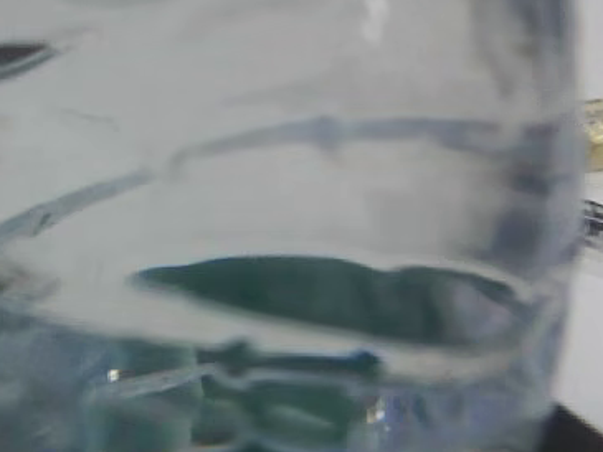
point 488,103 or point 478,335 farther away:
Point 488,103.
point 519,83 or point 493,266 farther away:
Point 519,83.
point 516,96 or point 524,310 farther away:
Point 516,96.
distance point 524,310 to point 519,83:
4 in.
